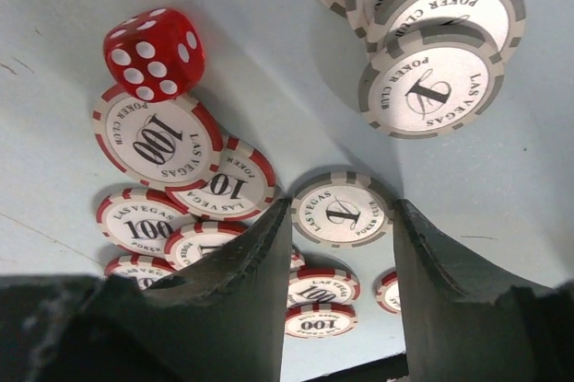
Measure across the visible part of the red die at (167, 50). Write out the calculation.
Physical size ≈ 2.2 cm
Edge pixels: (113, 76), (197, 37)
Size in the image = √((197 - 113)² + (76 - 37)²) = 93 px
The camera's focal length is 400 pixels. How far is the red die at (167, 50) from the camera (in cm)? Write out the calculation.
Distance from the camera = focal length · physical size / size in the image = 400 · 2.2 / 93 = 9.5 cm
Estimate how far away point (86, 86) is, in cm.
11.5
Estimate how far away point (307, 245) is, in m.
0.165
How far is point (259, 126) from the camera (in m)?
0.126
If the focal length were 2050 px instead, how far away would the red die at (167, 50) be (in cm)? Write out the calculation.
Distance from the camera = focal length · physical size / size in the image = 2050 · 2.2 / 93 = 48.5 cm
